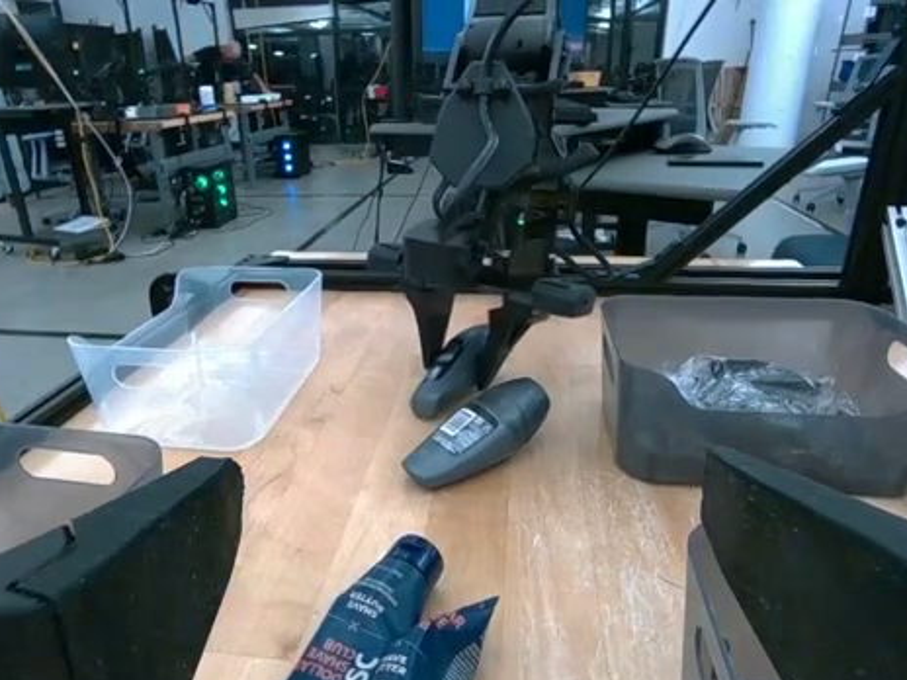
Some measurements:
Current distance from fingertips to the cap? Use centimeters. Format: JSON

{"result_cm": 21.7}

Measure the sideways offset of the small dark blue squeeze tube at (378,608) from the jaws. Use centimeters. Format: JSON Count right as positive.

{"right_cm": -2.6}

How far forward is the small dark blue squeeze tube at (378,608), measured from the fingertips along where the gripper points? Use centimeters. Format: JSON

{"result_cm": 13.1}

